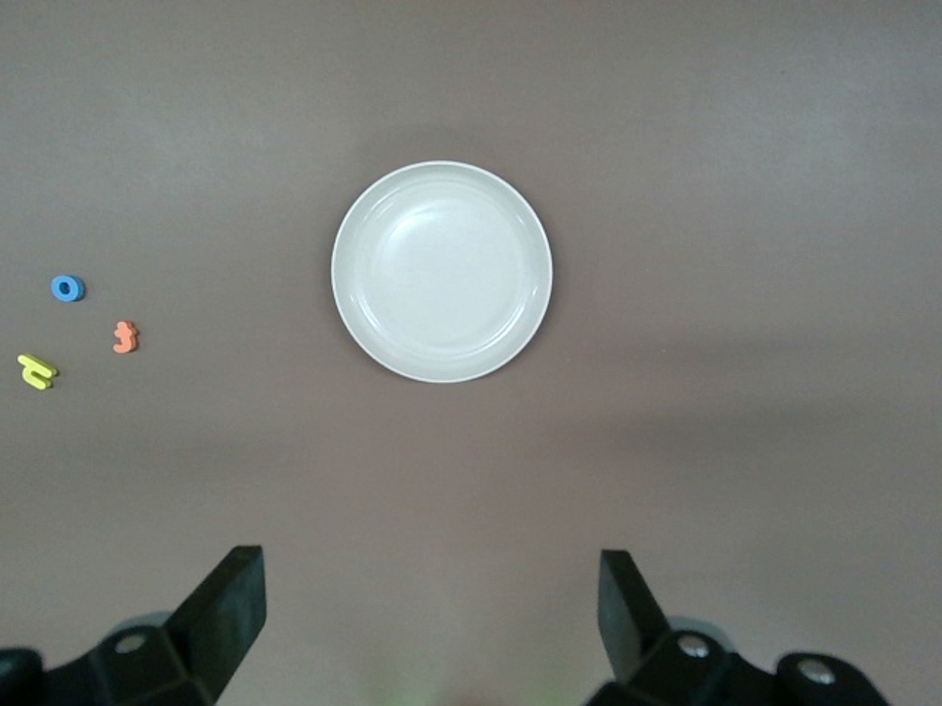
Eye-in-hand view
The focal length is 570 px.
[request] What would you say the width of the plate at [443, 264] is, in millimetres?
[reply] 198 mm wide.
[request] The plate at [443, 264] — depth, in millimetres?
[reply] Depth: 528 mm.
